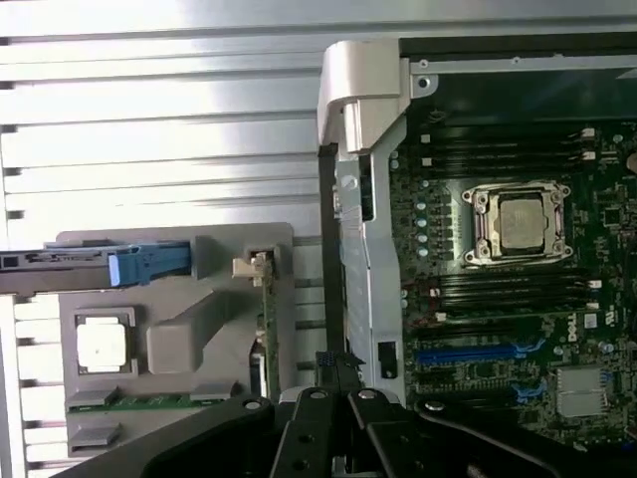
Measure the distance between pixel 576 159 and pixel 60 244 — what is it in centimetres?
48.1

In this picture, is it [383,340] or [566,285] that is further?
[566,285]

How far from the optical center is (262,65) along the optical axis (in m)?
0.369

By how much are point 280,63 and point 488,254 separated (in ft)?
0.862

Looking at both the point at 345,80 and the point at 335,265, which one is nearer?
the point at 345,80

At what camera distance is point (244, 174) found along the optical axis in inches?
14.66

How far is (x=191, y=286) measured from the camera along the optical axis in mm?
365

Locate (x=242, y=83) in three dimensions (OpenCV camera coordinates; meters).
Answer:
(-0.071, -0.152, 0.369)

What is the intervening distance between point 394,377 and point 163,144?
0.974 feet

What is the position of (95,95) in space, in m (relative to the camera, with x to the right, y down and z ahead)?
(-0.210, -0.140, 0.366)

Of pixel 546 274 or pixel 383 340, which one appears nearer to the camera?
pixel 383 340

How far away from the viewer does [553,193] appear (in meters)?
0.356

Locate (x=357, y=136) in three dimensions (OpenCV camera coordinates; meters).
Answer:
(0.022, -0.058, 0.212)

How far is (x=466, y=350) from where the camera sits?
35.9cm

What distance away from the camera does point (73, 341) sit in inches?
14.14

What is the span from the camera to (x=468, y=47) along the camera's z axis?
204 millimetres

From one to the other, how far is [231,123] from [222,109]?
0.054 ft

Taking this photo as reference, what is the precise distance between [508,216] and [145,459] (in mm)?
351

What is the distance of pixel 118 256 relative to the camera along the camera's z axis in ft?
0.677

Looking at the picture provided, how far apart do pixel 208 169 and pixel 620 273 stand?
400mm

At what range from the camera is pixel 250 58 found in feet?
1.211
